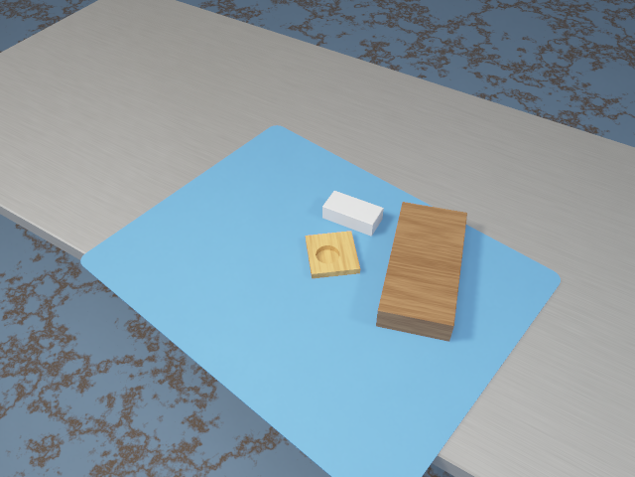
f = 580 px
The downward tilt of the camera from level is 48 deg.
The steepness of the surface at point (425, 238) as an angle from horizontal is 0 deg.
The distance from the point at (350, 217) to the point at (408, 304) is 6 inches.
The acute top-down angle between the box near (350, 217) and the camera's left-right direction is 28 deg.
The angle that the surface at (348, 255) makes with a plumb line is 90 deg.
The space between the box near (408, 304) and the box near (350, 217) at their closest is 1 inch.
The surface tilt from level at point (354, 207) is 0 deg.
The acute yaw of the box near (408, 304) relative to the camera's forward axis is 15 deg.
